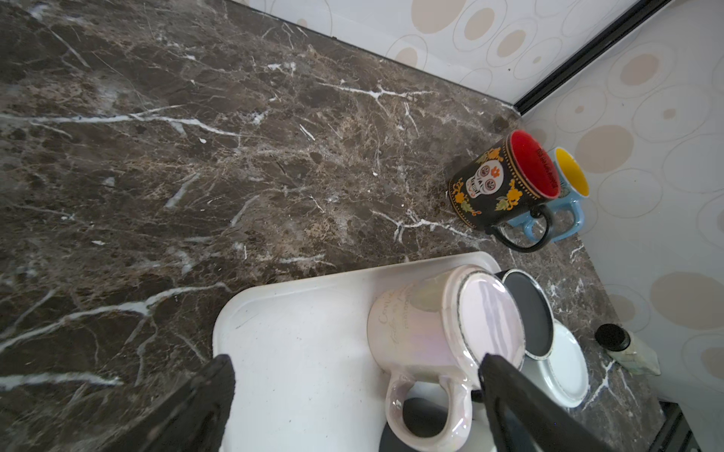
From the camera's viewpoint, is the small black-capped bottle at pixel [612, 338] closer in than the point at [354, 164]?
no
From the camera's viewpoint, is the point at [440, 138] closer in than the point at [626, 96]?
yes
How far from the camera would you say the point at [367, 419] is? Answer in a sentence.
It's roughly 9.2 inches from the lens.
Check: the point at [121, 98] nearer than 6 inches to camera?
no
